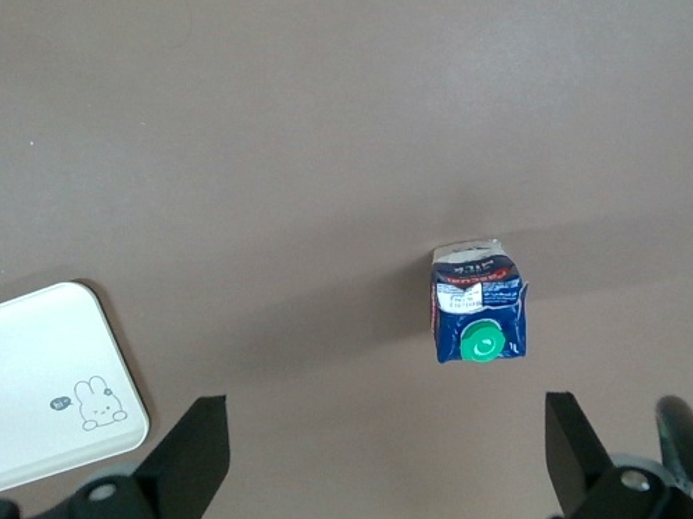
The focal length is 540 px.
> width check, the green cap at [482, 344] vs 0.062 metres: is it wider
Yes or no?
no
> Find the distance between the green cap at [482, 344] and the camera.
0.408 metres
